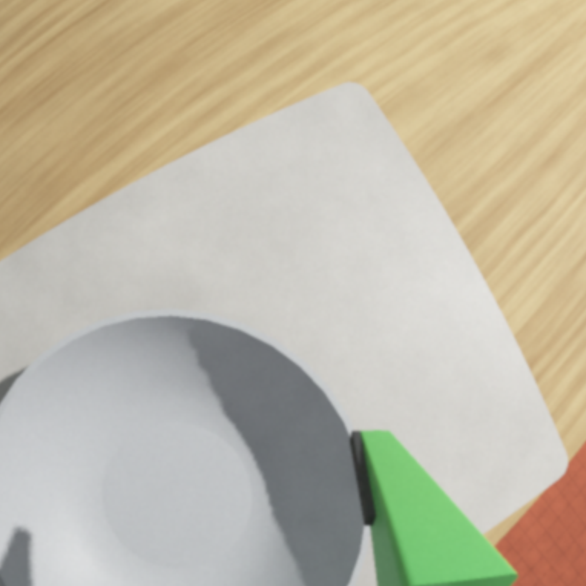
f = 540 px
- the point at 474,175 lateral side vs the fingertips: right
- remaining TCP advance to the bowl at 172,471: 8.9 centimeters
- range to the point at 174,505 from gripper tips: 16.1 centimeters
